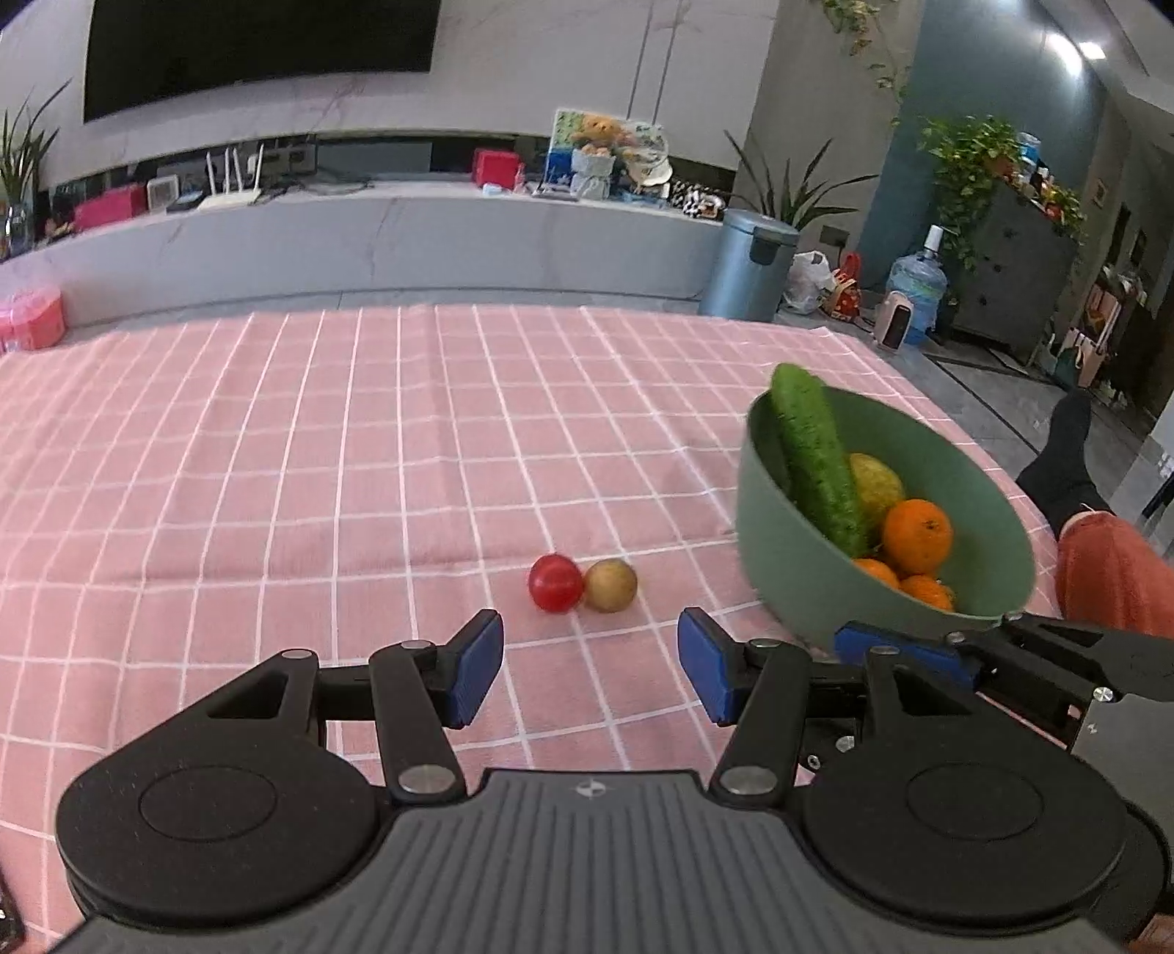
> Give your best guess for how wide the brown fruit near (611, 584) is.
About 0.025 m.
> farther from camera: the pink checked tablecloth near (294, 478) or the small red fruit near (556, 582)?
The pink checked tablecloth.
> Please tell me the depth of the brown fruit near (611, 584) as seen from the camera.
About 0.254 m.
